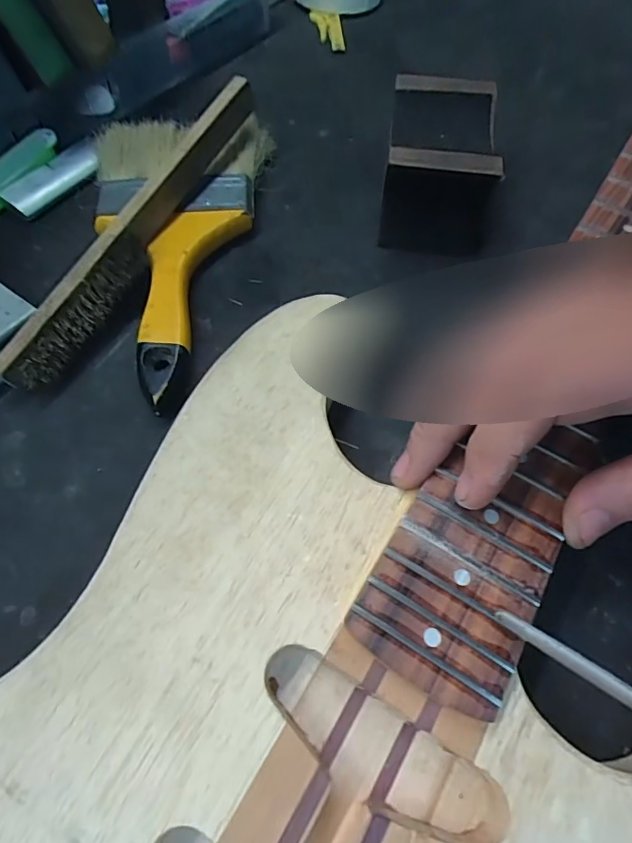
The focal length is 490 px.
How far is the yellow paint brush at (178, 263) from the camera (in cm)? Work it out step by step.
Edge pixels: (171, 121), (163, 417)
True span across the line of sight: about 18.1 cm
Apparent span = sqrt((171 - 163)^2 + (417 - 121)^2) = 296 px
Distance = focal length * true span / apparent span = 490 * 18.1 / 296 = 30.0 cm
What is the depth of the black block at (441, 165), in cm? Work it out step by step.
Edge pixels: (454, 78), (434, 254)
True span across the line of sight: about 11.3 cm
Apparent span = sqrt((454 - 434)^2 + (254 - 78)^2) = 177 px
Distance = focal length * true span / apparent span = 490 * 11.3 / 177 = 31.3 cm
